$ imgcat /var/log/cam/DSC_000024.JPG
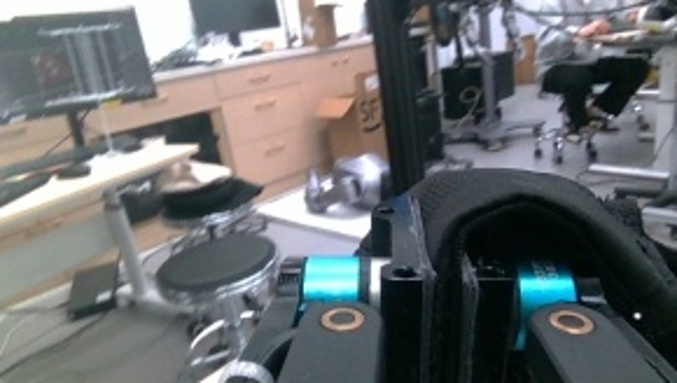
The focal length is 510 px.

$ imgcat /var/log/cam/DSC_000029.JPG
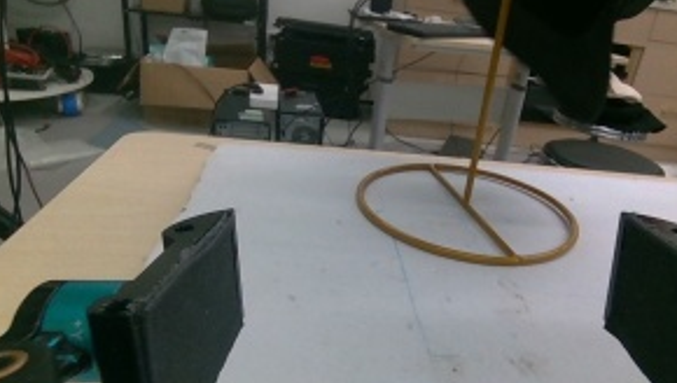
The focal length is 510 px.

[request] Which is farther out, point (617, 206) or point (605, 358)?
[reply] point (617, 206)
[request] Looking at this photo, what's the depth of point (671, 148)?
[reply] 2.88m
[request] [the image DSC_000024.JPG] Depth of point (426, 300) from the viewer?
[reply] 0.08m
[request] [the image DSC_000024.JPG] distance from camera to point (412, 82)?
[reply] 1.49m
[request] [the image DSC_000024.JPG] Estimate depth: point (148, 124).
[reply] 2.73m
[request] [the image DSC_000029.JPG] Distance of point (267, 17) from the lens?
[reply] 3.08m
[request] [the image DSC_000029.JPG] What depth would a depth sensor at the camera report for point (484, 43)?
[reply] 1.50m
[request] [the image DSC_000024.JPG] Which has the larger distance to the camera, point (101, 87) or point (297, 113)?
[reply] point (297, 113)
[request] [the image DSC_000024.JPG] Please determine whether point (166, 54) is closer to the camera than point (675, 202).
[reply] no
